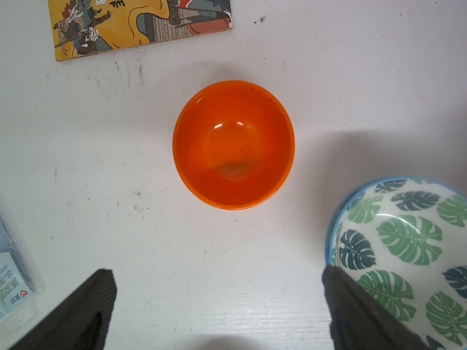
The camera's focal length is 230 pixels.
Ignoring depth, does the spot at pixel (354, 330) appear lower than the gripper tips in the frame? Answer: Yes.
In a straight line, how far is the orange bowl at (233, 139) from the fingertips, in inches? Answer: Close to 6.9 in.
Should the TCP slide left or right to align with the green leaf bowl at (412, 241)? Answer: Right, no doubt.
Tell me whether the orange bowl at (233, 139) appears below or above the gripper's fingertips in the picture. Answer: The orange bowl at (233, 139) appears above the gripper's fingertips in the picture.
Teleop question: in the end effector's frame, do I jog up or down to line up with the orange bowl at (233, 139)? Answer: Shift down.
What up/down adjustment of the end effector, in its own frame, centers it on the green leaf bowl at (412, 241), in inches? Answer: Go 3.3 in down.
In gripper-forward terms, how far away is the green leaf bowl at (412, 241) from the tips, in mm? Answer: 95 mm more.
